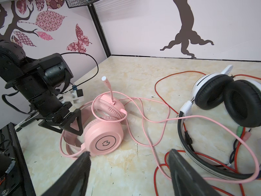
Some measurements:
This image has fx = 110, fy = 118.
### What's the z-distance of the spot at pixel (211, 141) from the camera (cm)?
26.8 centimetres

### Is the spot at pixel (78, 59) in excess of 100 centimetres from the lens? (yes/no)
no

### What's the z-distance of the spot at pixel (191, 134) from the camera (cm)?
29.1 centimetres

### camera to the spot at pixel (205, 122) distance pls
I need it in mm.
304 millimetres

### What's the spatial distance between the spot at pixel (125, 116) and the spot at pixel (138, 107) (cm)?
10.3 centimetres

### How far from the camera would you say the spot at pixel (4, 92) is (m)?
0.525 metres

